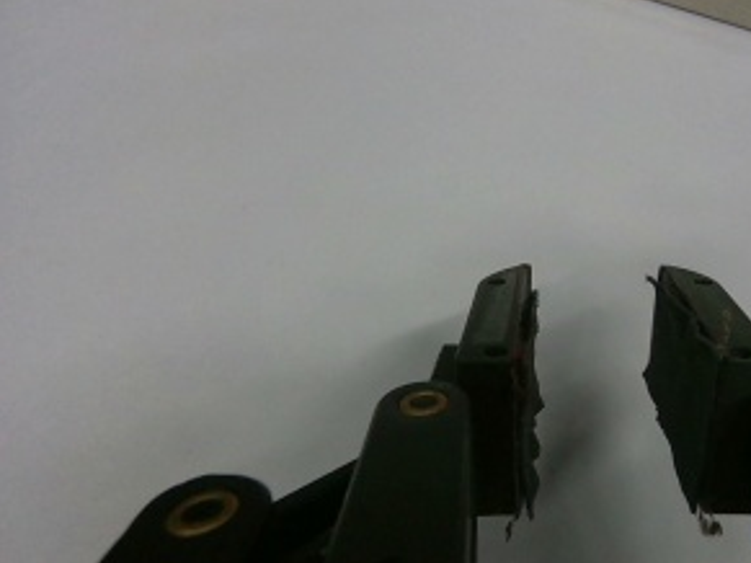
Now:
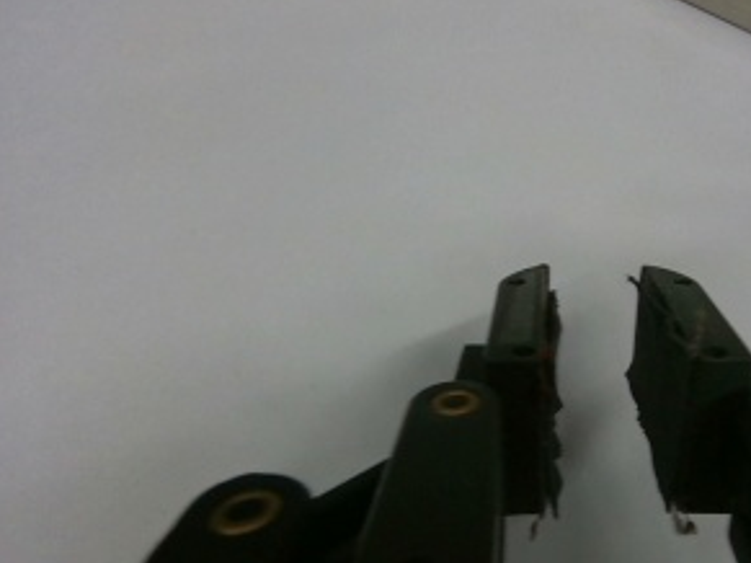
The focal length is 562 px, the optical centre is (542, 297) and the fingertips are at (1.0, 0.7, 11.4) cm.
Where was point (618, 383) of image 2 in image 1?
[633, 383]
